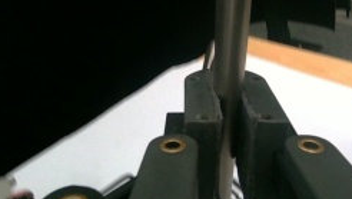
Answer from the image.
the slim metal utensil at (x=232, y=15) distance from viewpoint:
8.2 cm
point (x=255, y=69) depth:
50.3 cm
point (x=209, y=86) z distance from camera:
9.7 cm
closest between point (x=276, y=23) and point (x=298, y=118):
Point (x=298, y=118)
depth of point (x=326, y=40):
164.3 cm
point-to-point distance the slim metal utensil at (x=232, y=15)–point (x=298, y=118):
33.9 cm
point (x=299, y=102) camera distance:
40.8 cm
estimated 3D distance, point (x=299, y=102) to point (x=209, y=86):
34.8 cm
